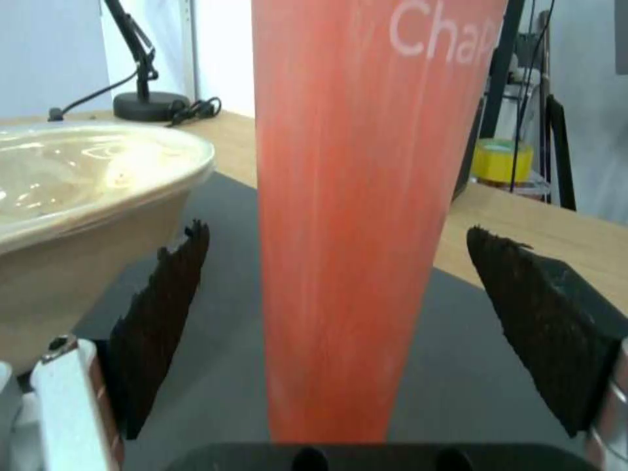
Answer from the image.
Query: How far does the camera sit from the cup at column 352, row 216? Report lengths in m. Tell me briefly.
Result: Estimated at 0.084 m.
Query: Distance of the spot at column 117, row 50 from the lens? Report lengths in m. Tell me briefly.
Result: 0.961 m, roughly.
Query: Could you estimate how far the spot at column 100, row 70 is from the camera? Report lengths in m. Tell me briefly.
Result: About 0.993 m.
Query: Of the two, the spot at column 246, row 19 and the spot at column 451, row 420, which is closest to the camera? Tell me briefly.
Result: That would be the spot at column 451, row 420.
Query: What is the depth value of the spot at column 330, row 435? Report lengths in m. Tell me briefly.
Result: The spot at column 330, row 435 sits about 0.120 m away.
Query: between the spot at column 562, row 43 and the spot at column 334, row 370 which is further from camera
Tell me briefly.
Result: It's the spot at column 562, row 43.
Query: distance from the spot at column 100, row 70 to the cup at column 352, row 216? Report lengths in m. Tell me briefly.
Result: About 1.203 m apart.
